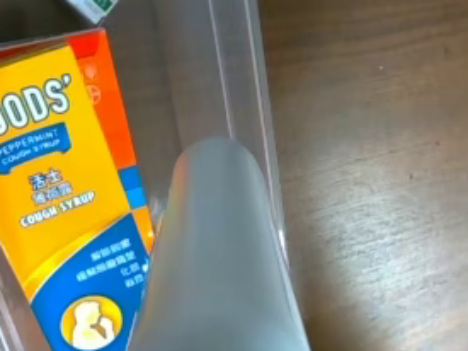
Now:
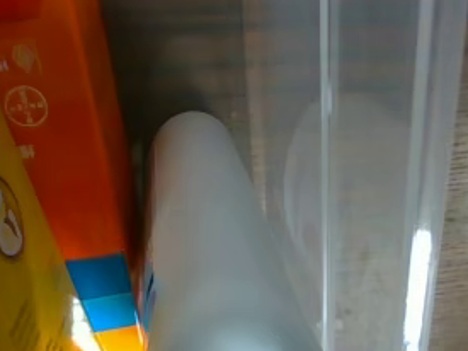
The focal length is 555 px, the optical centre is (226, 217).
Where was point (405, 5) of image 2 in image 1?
[240, 44]
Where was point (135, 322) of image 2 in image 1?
[144, 204]
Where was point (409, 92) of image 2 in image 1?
[250, 86]
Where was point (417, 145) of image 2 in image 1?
[259, 113]
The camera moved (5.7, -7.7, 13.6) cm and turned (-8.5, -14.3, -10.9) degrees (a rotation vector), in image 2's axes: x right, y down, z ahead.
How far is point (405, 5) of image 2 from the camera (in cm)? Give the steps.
Same point in image 1: (240, 44)
Lens distortion: small
Corrected for the turn = (240, 44) rotated by (8.5, 14.3, 10.9) degrees = (433, -42)
Disparity in y = -42 - 5 = -47 px
Pixels from centre = -42 - 217 = -259 px
Depth = (focal length · move down - pixels from centre · move ahead) / disparity = (555 · (-7.7) - (-259) · 13.6) / (-47) = (-4273.5 - (-3522.4)) / (-47) = -751.1 / (-47) = 16.0 cm
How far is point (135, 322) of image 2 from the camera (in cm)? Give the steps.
Same point in image 1: (144, 204)
Lens distortion: small
Corrected for the turn = (144, 204) rotated by (8.5, 14.3, 10.9) degrees = (294, 119)
Disparity in y = 119 - 322 = -203 px
Pixels from centre = 119 - 217 = -98 px
Depth = (focal length · move down - pixels from centre · move ahead) / disparity = (555 · (-7.7) - (-98) · 13.6) / (-203) = (-4273.5 - (-1332.8)) / (-203) = -2940.7 / (-203) = 14.5 cm
